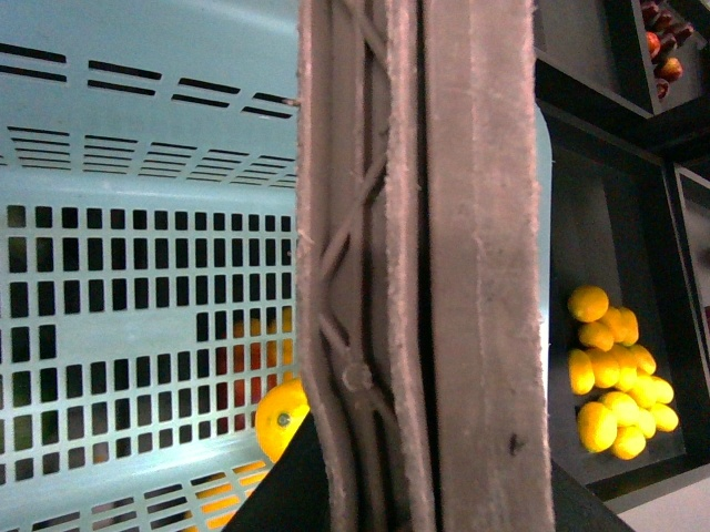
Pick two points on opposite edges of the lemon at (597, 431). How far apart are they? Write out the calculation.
Real span ≈ 8.2 cm
Opposite edges: (597, 402), (597, 451)
Apparent span = 451 - 402 = 49 px
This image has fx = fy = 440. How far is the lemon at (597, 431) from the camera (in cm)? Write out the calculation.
Depth = focal length · real span / apparent span = 440 · 8.2 / 49 = 73.6 cm
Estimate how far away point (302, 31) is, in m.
0.076
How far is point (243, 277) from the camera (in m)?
0.331
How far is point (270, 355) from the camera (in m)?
0.350
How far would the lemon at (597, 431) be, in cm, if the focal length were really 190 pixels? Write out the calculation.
Depth = focal length · real span / apparent span = 190 · 8.2 / 49 = 31.8 cm
